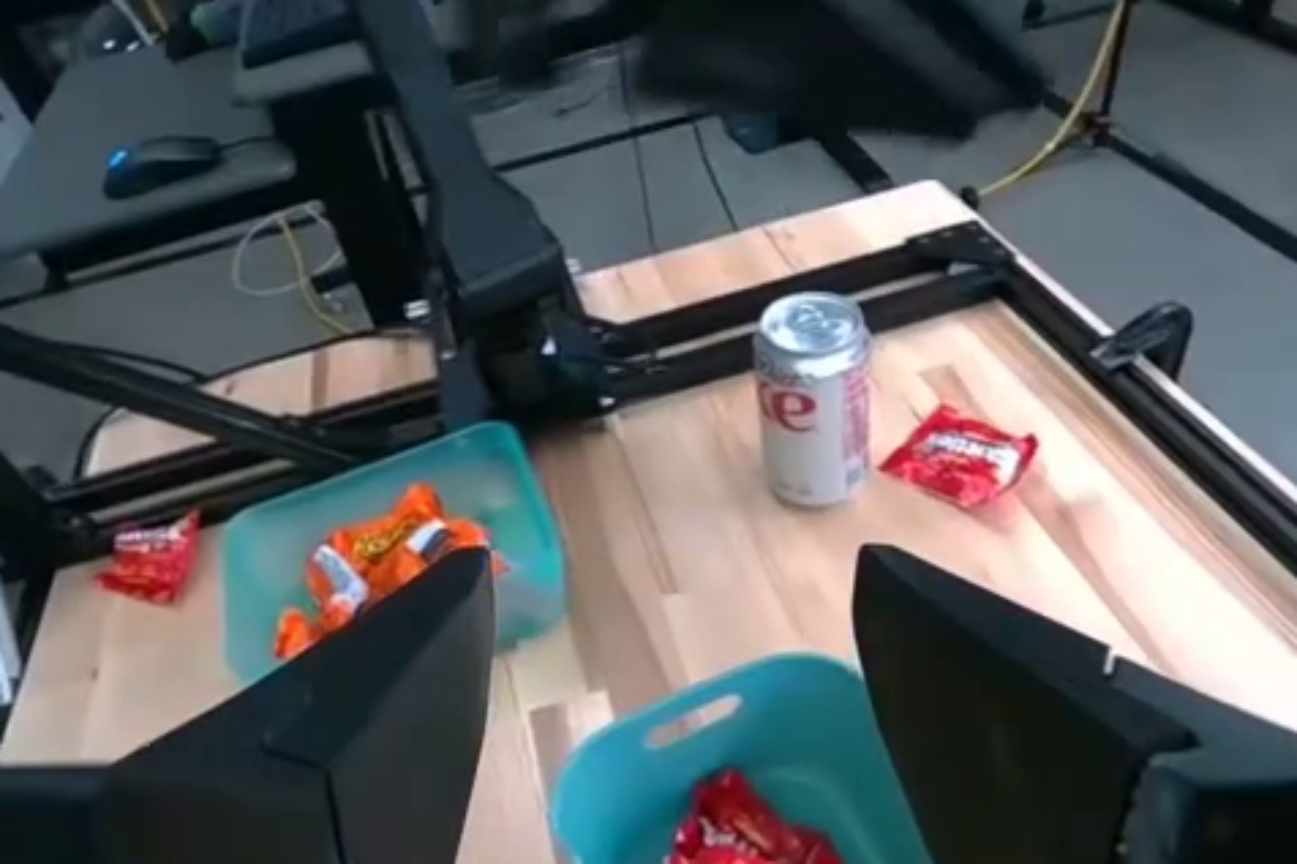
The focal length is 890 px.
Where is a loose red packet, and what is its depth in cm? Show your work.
Location: (960, 453)
Edge pixels: (908, 439), (1018, 479)
Apparent size = sqrt((1018 - 908)^2 + (479 - 439)^2) = 117 px
Physical size ≈ 7.0 cm
Distance = focal length * physical size / apparent size = 890 * 7.0 / 117 = 53.2 cm
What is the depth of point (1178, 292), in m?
1.910
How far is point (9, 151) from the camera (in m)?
2.731
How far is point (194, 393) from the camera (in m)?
0.582
